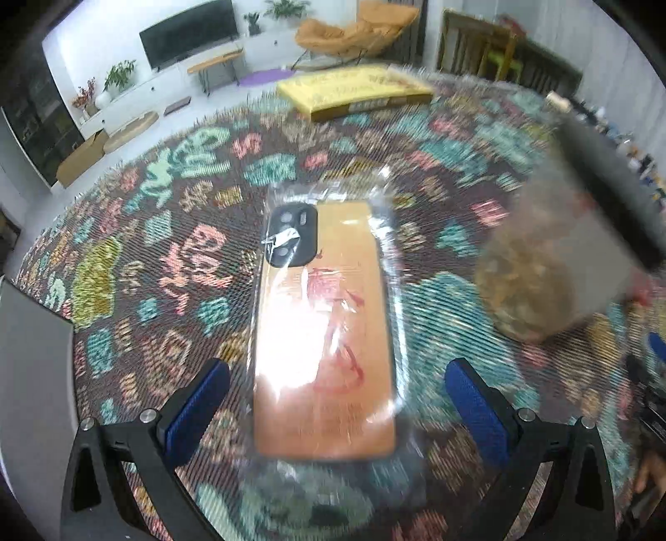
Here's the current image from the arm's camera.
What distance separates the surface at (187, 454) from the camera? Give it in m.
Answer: I'd estimate 0.062 m.
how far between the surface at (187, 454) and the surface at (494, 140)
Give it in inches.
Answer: It's about 15.3 in.
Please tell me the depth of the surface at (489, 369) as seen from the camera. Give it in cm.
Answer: Maybe 13.2 cm.
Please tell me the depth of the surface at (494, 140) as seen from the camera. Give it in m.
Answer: 0.240 m.
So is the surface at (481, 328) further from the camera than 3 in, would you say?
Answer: Yes
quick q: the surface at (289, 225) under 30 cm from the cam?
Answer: Yes
